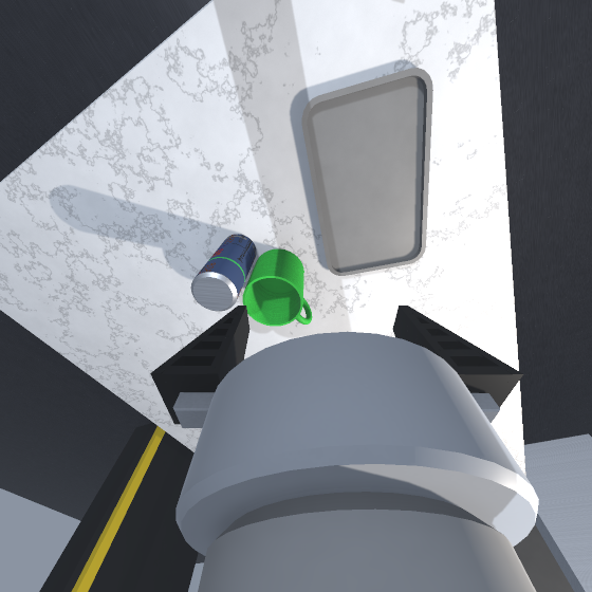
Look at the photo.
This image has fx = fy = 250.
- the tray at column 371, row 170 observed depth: 32.7 centimeters.
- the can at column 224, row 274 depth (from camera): 27.8 centimeters.
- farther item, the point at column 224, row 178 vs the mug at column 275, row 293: The mug at column 275, row 293.
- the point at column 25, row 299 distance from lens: 47.0 centimeters.
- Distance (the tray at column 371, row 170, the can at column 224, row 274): 23.1 centimeters.
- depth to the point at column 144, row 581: 150.6 centimeters.
